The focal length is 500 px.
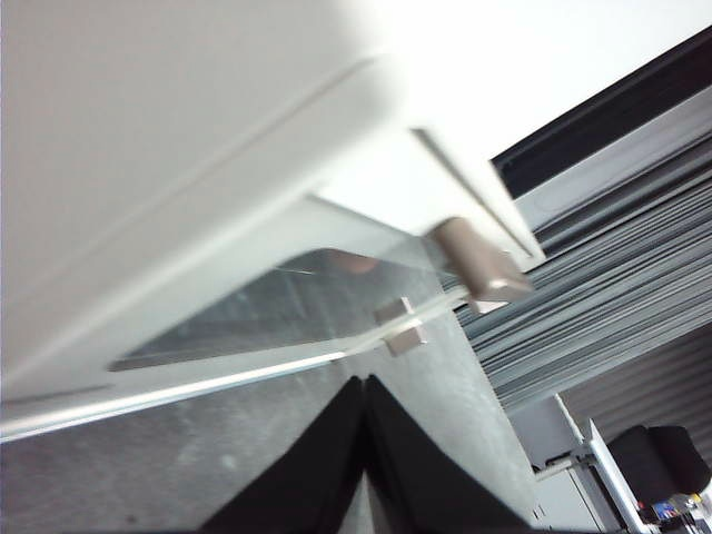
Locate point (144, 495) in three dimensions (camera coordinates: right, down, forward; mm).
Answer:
(-103, 107, 238)

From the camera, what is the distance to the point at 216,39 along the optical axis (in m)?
0.098

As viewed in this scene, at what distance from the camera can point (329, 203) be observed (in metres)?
0.110

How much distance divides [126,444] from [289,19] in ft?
0.733

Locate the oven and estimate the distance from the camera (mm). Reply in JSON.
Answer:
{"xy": [167, 135], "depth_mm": 101}

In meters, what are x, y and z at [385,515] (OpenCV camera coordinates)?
(0.003, 0.038, 0.079)

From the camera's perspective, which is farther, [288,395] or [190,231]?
[288,395]

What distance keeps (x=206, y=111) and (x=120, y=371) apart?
0.113 m

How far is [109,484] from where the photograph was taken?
0.743 ft

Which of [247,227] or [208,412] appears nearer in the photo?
[247,227]

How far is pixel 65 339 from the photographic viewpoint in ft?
0.387

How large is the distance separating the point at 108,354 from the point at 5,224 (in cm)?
4.6

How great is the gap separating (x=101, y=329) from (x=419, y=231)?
9.3cm

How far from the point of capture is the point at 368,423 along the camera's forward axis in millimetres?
99

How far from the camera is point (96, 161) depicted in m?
0.108

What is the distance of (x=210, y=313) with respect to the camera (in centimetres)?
15.6

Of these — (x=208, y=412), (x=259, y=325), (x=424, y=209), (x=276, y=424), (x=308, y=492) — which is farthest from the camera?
(x=276, y=424)

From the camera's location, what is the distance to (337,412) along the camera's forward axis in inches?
3.95
